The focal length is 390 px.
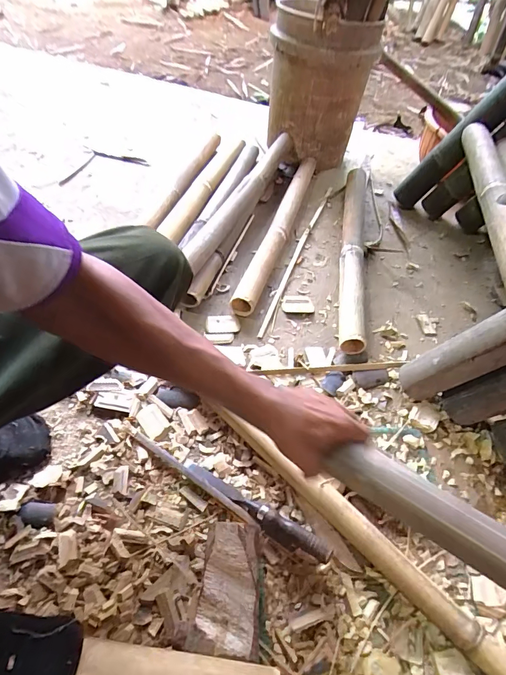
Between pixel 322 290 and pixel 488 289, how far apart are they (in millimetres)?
391

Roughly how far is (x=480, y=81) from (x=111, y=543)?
9.462 feet

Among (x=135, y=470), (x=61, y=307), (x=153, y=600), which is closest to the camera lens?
(x=61, y=307)

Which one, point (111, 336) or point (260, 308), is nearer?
point (111, 336)

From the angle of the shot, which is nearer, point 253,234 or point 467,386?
point 467,386

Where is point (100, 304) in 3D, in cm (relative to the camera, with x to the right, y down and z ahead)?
(-13.4, -2.9, 33.9)

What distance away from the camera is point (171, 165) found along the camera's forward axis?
1.084 m

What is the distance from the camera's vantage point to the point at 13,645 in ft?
1.189

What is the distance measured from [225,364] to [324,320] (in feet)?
1.466

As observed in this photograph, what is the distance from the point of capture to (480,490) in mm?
610

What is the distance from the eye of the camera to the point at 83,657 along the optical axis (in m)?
0.381

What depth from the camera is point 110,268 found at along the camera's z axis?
1.198ft

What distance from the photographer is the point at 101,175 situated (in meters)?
1.068

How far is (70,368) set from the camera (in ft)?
1.448

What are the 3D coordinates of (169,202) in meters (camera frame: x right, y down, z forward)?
(-0.207, -0.335, 0.962)

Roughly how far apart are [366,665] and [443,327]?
60.2 centimetres

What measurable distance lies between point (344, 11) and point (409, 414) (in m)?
0.900

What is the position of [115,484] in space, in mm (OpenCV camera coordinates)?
(-203, 217, 573)

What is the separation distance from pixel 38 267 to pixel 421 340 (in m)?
0.710

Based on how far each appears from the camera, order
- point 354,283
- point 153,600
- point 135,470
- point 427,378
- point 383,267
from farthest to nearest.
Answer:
point 383,267 → point 354,283 → point 427,378 → point 135,470 → point 153,600

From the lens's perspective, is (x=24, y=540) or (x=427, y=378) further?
(x=427, y=378)

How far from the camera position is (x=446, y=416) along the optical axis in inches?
26.56

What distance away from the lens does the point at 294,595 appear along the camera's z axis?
1.664ft
